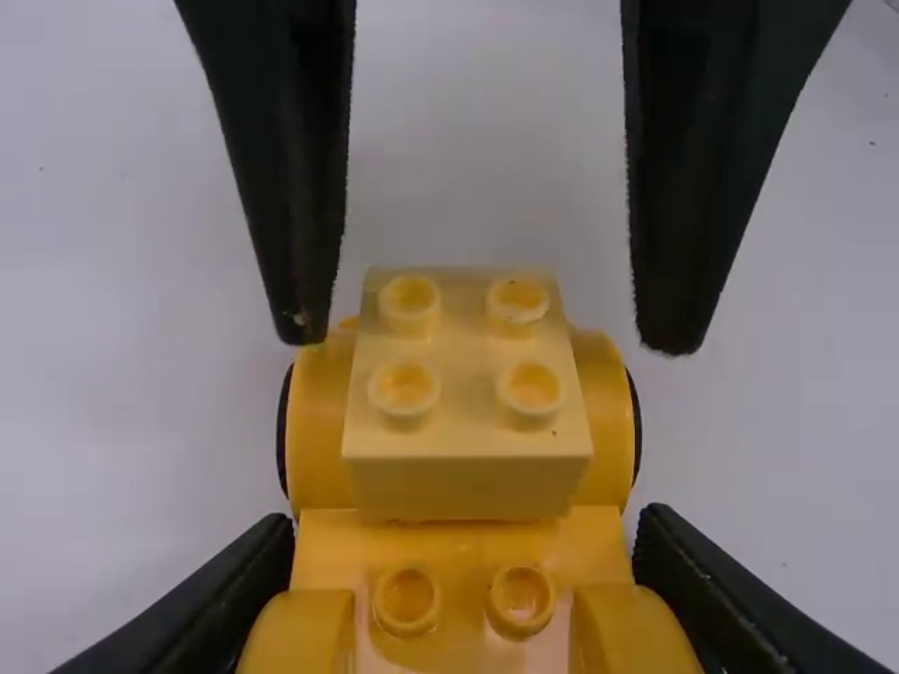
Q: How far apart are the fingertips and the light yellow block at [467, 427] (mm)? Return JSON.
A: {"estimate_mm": 30}
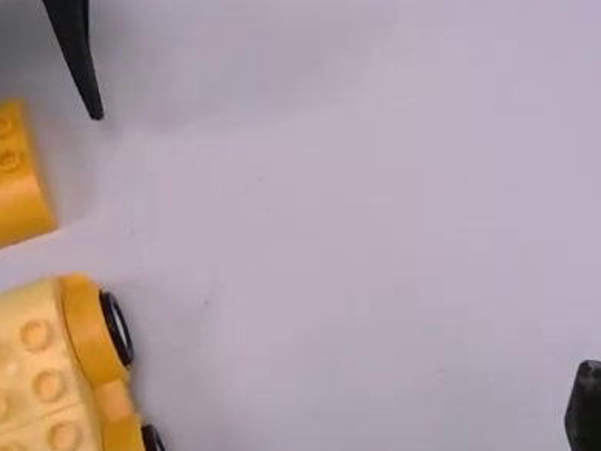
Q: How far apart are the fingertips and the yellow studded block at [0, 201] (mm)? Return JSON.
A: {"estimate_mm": 170}
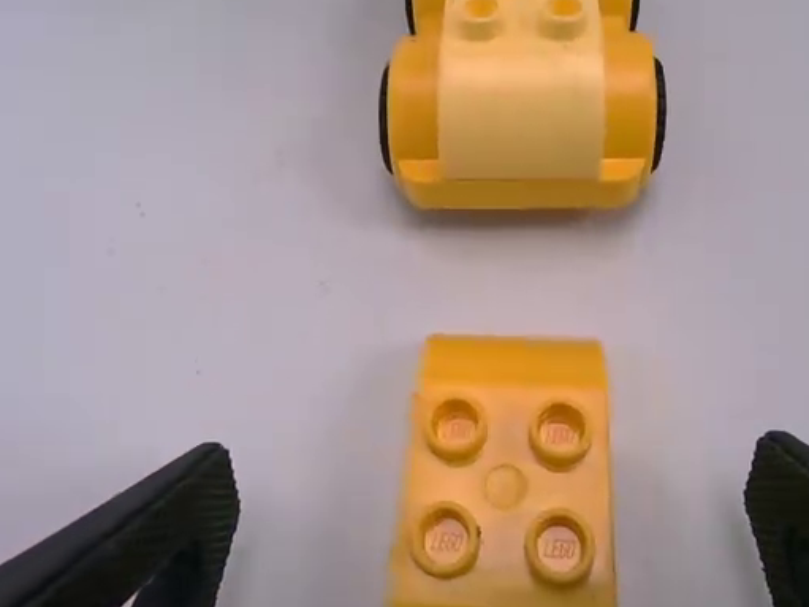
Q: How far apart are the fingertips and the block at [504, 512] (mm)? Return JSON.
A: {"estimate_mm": 7}
